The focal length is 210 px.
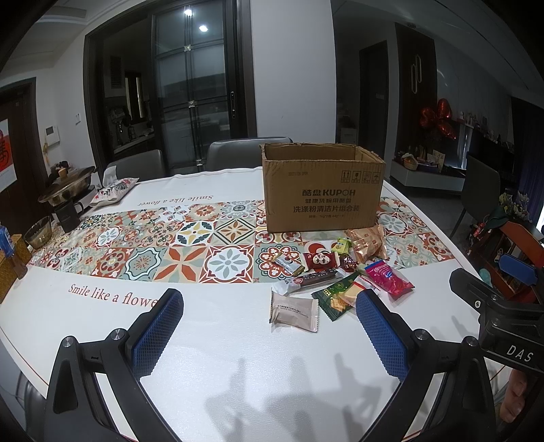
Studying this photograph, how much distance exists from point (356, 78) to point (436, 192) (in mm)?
2288

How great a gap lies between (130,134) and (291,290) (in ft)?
11.476

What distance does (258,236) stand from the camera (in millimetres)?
419

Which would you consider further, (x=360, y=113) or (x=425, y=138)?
(x=360, y=113)

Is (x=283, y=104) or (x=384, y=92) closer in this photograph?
(x=283, y=104)

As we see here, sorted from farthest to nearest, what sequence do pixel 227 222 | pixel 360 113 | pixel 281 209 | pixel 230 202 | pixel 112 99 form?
pixel 360 113, pixel 112 99, pixel 230 202, pixel 227 222, pixel 281 209

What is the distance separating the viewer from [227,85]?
126.1 cm

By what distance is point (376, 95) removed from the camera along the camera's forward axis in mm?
2335

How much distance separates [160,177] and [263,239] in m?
0.742

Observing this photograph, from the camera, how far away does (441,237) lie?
376 mm

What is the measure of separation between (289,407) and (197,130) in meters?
1.748

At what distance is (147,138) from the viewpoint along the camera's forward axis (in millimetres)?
2299

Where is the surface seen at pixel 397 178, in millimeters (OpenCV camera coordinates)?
(1568, -645, 2156)

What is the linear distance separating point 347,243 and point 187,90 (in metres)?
1.636

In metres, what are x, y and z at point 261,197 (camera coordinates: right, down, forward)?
(-0.023, -0.094, 0.569)

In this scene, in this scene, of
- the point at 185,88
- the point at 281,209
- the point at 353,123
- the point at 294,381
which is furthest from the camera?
the point at 353,123

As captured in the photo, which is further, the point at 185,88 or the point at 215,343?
the point at 185,88

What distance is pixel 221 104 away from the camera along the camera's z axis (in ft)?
4.455

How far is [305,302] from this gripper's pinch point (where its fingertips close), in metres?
0.160

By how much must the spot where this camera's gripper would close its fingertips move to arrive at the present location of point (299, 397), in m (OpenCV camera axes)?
(0.032, 0.145, 0.042)

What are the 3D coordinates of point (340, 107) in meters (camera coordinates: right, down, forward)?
(1.341, -2.344, 3.301)

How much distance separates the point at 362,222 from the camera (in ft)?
1.347

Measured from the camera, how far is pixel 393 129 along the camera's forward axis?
2.109 m

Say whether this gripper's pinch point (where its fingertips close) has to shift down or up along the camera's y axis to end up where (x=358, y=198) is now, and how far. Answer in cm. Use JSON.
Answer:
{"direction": "up", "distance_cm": 9.8}

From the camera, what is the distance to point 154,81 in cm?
117.4

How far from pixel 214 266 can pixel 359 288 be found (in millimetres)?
238

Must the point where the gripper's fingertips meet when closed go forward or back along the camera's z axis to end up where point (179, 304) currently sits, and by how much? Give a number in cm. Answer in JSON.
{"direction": "back", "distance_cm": 3.2}
